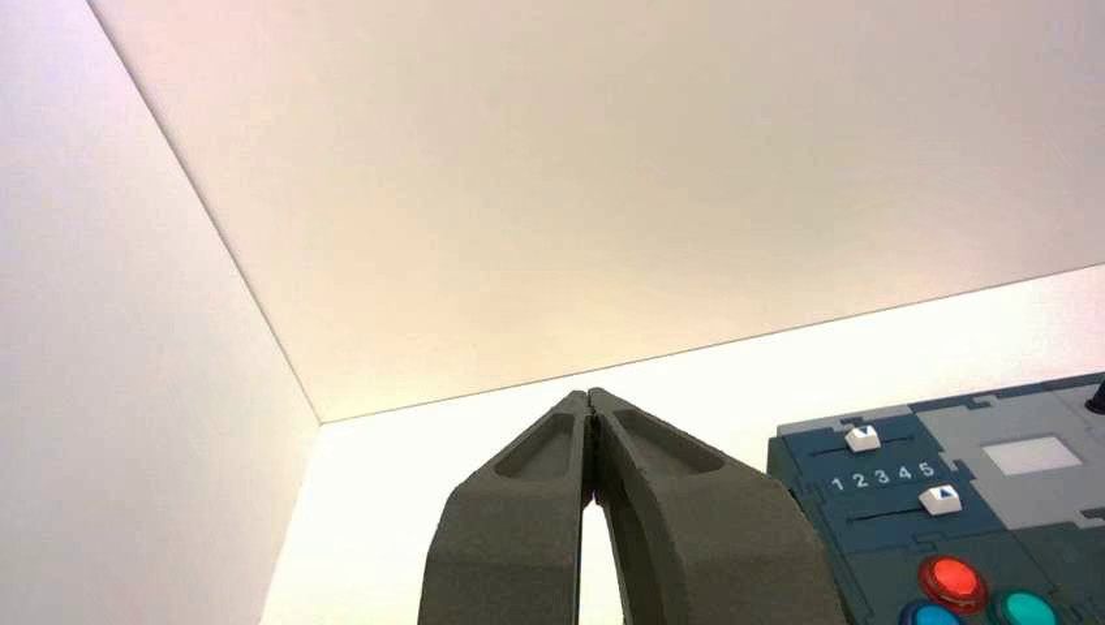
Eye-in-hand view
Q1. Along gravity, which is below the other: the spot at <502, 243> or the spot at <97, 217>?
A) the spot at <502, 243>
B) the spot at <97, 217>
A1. A

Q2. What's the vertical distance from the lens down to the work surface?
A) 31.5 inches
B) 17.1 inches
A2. B

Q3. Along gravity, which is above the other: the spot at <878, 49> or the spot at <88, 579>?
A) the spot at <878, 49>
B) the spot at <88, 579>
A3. A

